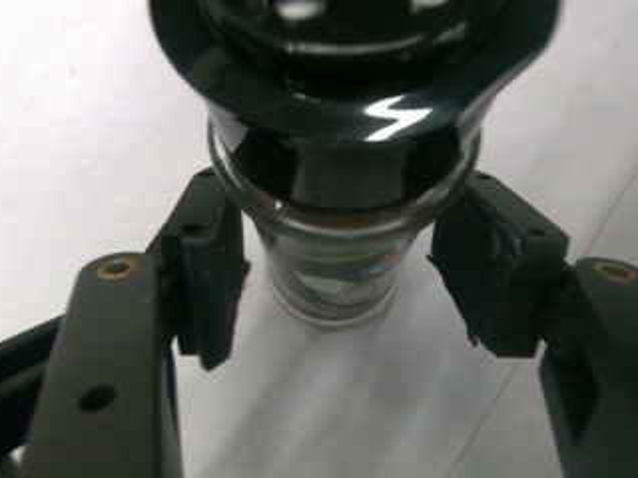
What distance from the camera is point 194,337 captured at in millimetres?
67

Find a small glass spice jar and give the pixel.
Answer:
[335, 263]

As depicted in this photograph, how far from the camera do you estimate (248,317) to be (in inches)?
5.24

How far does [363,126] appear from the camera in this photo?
37mm

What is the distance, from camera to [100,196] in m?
0.15

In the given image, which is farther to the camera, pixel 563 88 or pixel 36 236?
pixel 563 88

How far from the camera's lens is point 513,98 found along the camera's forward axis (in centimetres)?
16.2

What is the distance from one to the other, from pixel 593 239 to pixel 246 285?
0.11m

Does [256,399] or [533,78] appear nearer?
[256,399]

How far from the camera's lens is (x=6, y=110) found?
163 mm

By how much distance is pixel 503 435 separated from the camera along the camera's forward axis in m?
0.12

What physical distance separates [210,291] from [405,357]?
81mm

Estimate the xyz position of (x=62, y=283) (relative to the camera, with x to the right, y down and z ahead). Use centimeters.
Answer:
(-8.3, 1.5, 13.7)

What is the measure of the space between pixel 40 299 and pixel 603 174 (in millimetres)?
192

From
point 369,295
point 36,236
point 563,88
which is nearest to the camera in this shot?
point 369,295

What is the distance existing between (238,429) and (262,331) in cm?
2.8

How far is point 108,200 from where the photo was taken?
0.486 ft

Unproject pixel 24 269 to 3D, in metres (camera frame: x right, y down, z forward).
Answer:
(-0.097, 0.010, 0.139)
